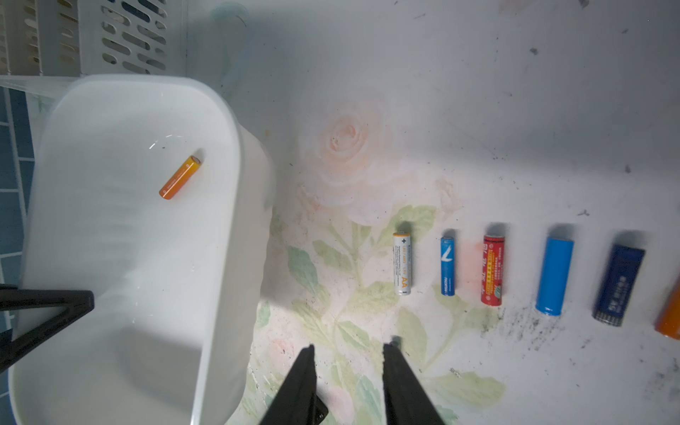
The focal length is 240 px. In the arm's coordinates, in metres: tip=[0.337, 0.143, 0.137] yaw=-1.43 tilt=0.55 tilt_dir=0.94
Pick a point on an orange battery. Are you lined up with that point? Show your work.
Orange battery: pixel (190, 165)
Going straight down, the gripper lands at: (343, 355)
Offset right in the image ≈ -0.199 m
Offset up in the image ≈ 0.085 m
Image right, in the arm's axes = (cos(yaw), sin(yaw)) = (cos(-1.43), sin(-1.43)) = (0.140, -0.990)
Image up, in the arm's axes = (-sin(yaw), cos(yaw)) = (0.990, 0.140)
Move = offset right · image right + offset up · image up = -0.199 · (0.140, -0.990) + 0.085 · (0.990, 0.140) = (0.056, 0.209) m
New position = tip + move = (0.337, 0.143) + (0.056, 0.209) = (0.393, 0.352) m
Distance to move = √(0.056² + 0.209²) = 0.216 m
Lined up (within 0.02 m)? 0.216 ≥ 0.02, so no
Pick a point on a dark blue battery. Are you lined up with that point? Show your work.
Dark blue battery: pixel (447, 241)
Going straight down, the gripper lands at: (343, 355)
Offset right in the image ≈ 0.036 m
Offset up in the image ≈ 0.026 m
Image right, in the arm's axes = (cos(yaw), sin(yaw)) = (cos(-1.43), sin(-1.43)) = (0.140, -0.990)
Image up, in the arm's axes = (-sin(yaw), cos(yaw)) = (0.990, 0.140)
Move = offset right · image right + offset up · image up = 0.036 · (0.140, -0.990) + 0.026 · (0.990, 0.140) = (0.031, -0.032) m
New position = tip + move = (0.337, 0.143) + (0.031, -0.032) = (0.368, 0.111) m
Distance to move = √(0.031² + (-0.032)²) = 0.045 m
Lined up (within 0.02 m)? 0.045 ≥ 0.02, so no
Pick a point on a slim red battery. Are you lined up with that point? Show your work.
Slim red battery: pixel (494, 244)
Going straight down, the gripper lands at: (343, 355)
Offset right in the image ≈ 0.068 m
Offset up in the image ≈ 0.028 m
Image right, in the arm's axes = (cos(yaw), sin(yaw)) = (cos(-1.43), sin(-1.43)) = (0.140, -0.990)
Image up, in the arm's axes = (-sin(yaw), cos(yaw)) = (0.990, 0.140)
Move = offset right · image right + offset up · image up = 0.068 · (0.140, -0.990) + 0.028 · (0.990, 0.140) = (0.037, -0.063) m
New position = tip + move = (0.337, 0.143) + (0.037, -0.063) = (0.374, 0.080) m
Distance to move = √(0.037² + (-0.063)²) = 0.073 m
Lined up (within 0.02 m)? 0.073 ≥ 0.02, so no
